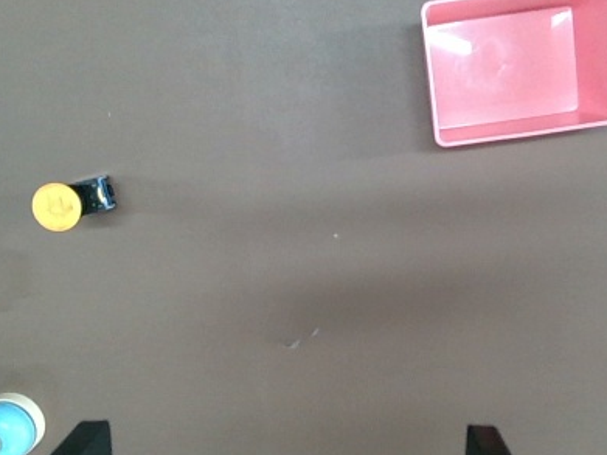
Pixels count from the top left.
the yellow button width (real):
3.7cm.
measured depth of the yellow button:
46.4cm.
